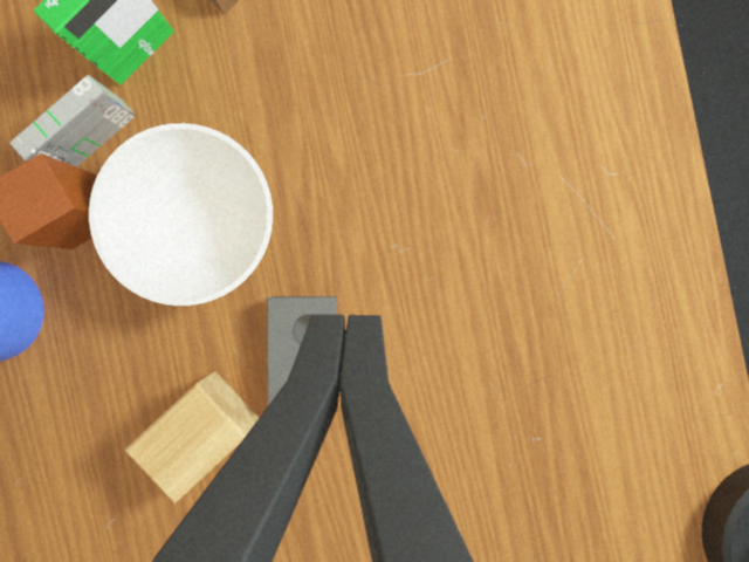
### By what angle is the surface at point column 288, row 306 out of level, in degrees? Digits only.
0

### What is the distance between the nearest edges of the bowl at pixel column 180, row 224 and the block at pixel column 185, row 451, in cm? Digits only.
4.3

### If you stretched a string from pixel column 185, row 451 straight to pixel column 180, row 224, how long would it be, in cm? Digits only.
13.0

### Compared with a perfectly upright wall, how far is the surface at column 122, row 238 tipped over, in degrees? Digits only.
32

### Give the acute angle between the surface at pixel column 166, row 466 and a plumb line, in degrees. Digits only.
90

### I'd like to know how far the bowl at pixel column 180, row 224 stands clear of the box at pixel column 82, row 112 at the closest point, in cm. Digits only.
2.8

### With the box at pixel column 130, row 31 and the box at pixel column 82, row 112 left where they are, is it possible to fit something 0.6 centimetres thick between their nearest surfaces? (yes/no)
Yes.

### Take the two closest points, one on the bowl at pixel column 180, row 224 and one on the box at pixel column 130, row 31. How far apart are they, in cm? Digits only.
5.0

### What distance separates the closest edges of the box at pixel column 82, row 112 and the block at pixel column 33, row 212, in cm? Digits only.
0.8

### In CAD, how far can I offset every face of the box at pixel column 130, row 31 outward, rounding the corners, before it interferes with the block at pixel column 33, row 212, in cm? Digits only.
5.6

